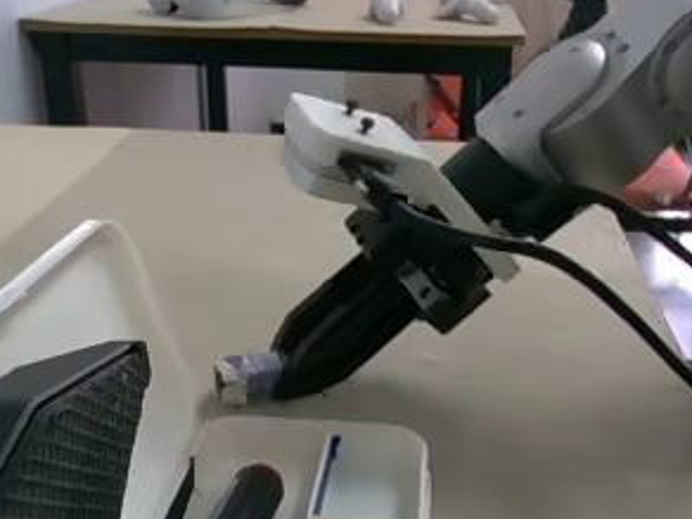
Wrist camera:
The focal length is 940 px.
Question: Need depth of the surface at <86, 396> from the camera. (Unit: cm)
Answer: 8.6 centimeters.

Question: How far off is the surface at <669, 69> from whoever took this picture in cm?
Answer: 35.2 centimeters.

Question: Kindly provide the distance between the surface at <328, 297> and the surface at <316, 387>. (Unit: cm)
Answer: 3.9 centimeters.

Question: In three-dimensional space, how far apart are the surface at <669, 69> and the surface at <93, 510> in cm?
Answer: 31.8 centimeters.

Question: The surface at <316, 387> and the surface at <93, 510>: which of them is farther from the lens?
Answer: The surface at <316, 387>.

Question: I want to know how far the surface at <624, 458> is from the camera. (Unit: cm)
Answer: 35.0 centimeters.

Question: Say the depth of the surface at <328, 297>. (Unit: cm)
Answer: 39.5 centimeters.

